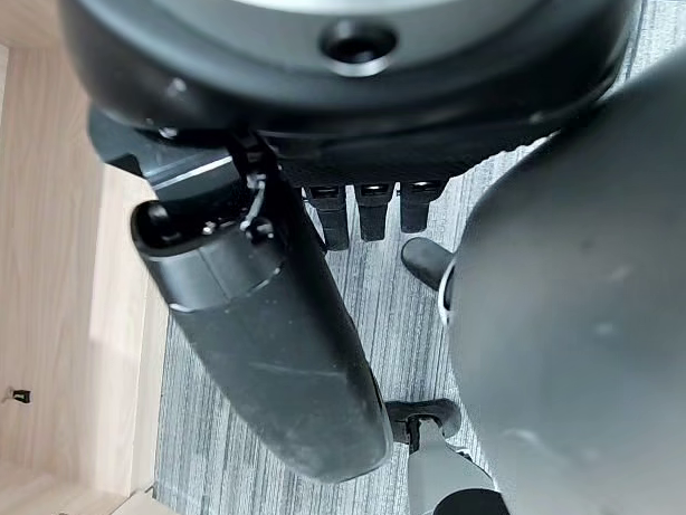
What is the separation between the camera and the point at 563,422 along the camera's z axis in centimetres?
6.5

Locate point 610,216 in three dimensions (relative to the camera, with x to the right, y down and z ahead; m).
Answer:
(0.048, -0.007, 0.062)

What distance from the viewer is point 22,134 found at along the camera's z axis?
1.816ft

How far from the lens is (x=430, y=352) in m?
0.565

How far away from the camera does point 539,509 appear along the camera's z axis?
78 millimetres

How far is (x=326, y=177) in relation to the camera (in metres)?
0.068

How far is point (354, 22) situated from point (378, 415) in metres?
0.102

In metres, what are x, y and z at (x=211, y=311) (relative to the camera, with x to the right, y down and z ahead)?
(-0.025, 0.010, 0.064)

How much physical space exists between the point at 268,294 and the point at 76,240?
64.2 centimetres

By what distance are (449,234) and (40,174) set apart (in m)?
0.679

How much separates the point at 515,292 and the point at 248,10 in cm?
7.4

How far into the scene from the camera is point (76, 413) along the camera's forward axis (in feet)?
1.833

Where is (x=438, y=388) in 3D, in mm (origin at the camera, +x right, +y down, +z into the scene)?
(160, 220, 563)

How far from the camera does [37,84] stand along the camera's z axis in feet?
1.796

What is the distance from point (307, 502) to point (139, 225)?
2.304ft

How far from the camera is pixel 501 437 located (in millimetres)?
85

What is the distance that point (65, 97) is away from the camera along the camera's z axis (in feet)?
1.785

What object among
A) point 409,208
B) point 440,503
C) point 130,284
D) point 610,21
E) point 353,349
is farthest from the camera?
point 130,284

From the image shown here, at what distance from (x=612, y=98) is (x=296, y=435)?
10.3 centimetres

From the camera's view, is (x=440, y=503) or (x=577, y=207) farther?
(x=440, y=503)

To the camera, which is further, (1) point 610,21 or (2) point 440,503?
(2) point 440,503

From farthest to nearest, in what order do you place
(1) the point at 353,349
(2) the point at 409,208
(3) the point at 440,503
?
1. (3) the point at 440,503
2. (2) the point at 409,208
3. (1) the point at 353,349

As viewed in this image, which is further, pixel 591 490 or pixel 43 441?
pixel 43 441
